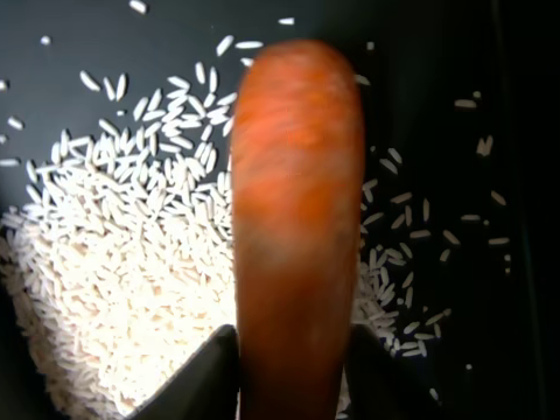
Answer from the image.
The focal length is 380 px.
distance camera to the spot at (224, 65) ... 4.2 in
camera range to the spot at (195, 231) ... 4.6 in
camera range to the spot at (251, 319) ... 3.1 in
